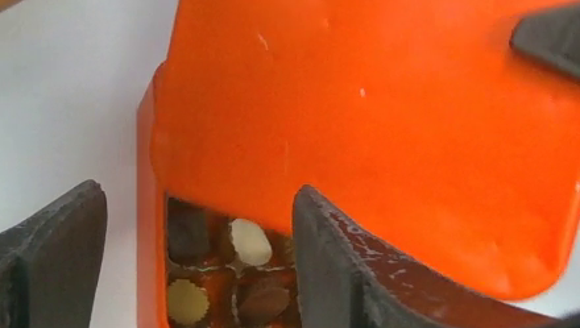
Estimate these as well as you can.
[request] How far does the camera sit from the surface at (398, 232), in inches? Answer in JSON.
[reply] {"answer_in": 9.3}
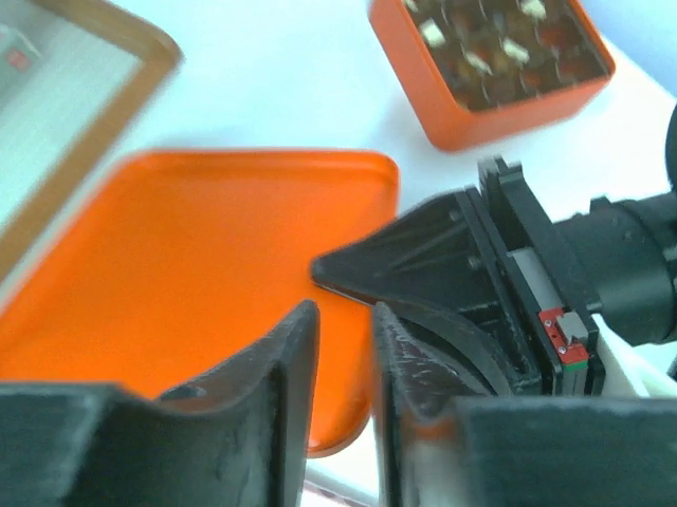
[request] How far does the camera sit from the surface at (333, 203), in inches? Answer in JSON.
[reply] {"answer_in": 9.7}
